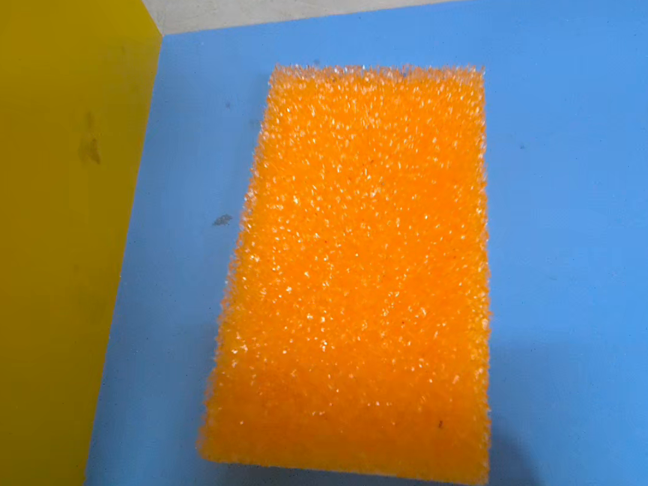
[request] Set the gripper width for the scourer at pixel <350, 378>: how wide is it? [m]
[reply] roughly 0.070 meters
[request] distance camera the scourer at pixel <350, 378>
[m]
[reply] roughly 0.100 meters
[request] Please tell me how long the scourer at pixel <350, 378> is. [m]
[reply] roughly 0.115 meters
